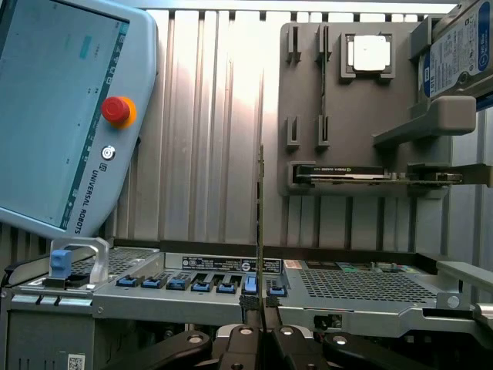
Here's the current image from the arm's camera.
Does the red stop button measure less than 2 inches from side to side? (yes/no)

Yes

